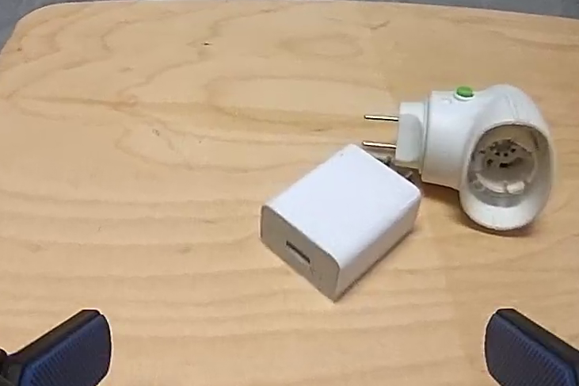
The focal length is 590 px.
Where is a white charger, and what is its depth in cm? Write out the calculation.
Position in the image: (341, 220)
Edges: (288, 264), (390, 168)
Size in pixels = √((390 - 288)² + (264 - 168)²) = 140 px
Actual size ≈ 5.5 cm
Depth = focal length × actual size / size in pixels = 590 × 5.5 / 140 = 23.2 cm
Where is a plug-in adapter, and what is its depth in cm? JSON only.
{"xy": [476, 155], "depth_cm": 23.1}
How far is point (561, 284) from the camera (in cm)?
23.2
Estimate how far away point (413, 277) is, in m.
0.231
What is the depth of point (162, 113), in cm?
28.7
